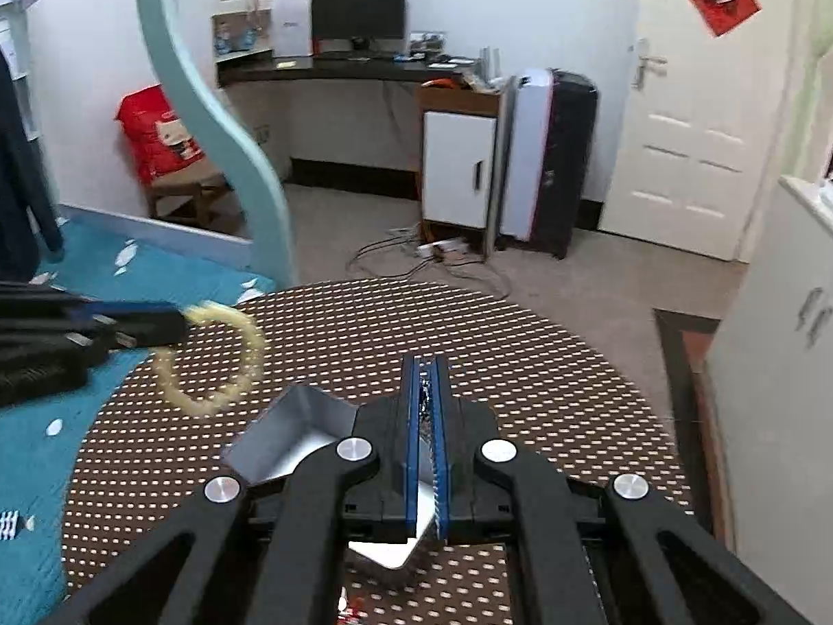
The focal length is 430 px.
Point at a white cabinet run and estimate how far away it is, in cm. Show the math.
Location: (458, 160)
Edge pixels: (422, 167), (491, 173)
Span in the image = √((491 − 422)² + (173 − 167)²) = 69 px
Physical span ≈ 27.2 cm
Depth = focal length × physical span / span in the image = 430 × 27.2 / 69 = 169.5 cm
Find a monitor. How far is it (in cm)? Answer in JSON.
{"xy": [362, 12], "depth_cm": 185.5}
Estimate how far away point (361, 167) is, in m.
2.46
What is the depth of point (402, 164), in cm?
237.6
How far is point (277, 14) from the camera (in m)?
2.00
